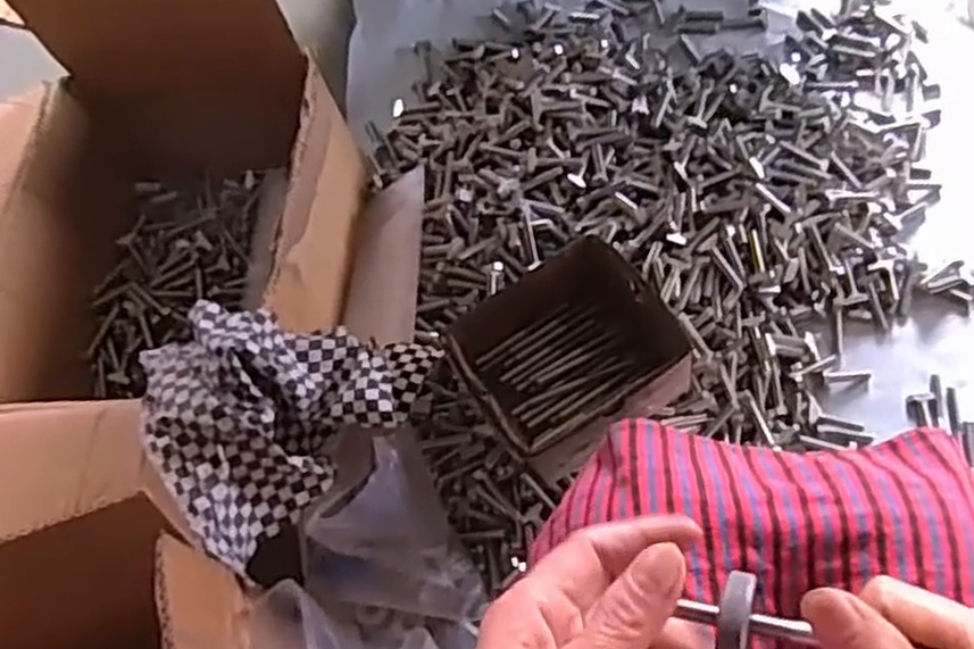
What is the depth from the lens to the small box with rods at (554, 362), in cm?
67.6
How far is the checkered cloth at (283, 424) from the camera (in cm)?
64.4
